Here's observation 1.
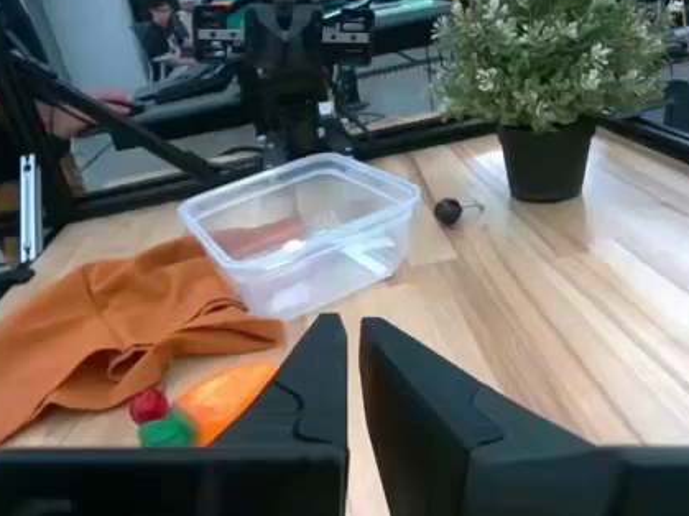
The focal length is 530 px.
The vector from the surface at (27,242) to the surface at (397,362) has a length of 671 mm.
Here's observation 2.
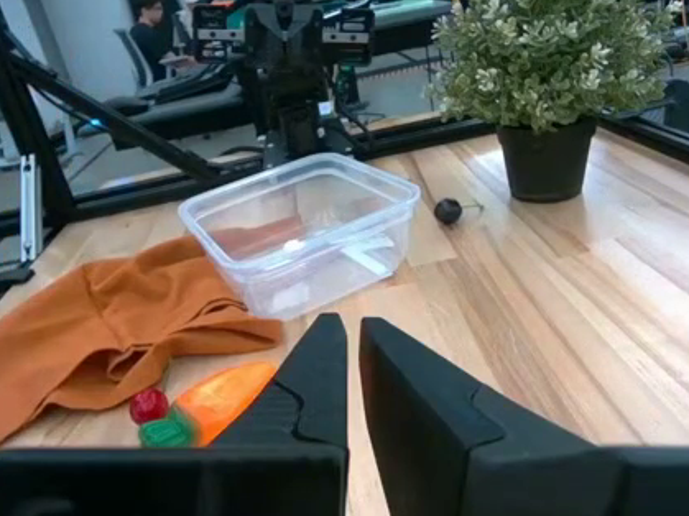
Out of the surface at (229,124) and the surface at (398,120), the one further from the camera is the surface at (229,124).
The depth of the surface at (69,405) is 348 mm.
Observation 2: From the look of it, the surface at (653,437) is 281 mm from the camera.
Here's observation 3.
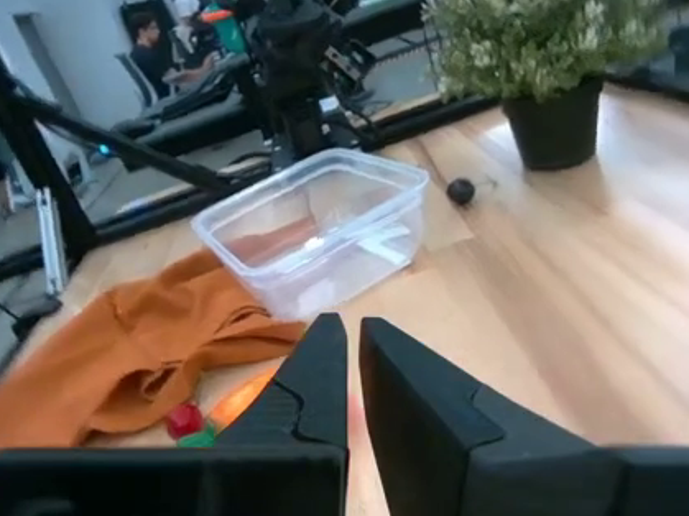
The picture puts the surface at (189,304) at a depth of 474 mm.
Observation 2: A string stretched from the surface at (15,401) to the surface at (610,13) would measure 528 mm.
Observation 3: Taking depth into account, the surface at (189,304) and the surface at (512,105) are 342 mm apart.
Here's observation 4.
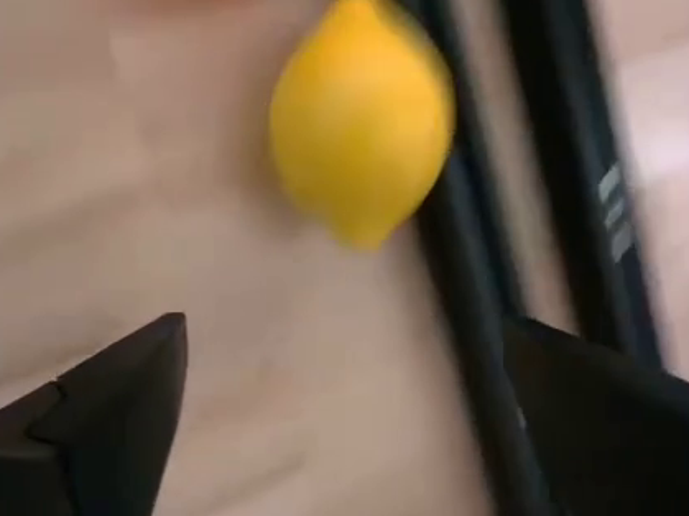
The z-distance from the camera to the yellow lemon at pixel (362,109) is 119 mm.
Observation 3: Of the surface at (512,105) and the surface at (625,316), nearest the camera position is the surface at (625,316).
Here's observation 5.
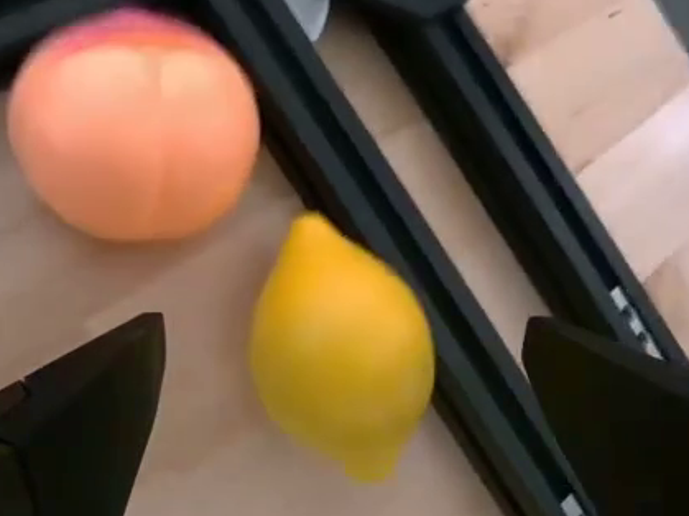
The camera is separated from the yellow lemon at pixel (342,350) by 119 mm.
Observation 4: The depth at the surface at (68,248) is 124 mm.
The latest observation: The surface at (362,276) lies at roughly 126 mm from the camera.
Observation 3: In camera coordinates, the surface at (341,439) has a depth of 62 mm.
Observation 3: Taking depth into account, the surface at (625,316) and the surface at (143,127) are 962 mm apart.
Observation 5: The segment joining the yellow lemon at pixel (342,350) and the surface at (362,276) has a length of 18 mm.
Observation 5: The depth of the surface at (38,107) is 99 mm.
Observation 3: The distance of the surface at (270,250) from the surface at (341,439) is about 470 mm.
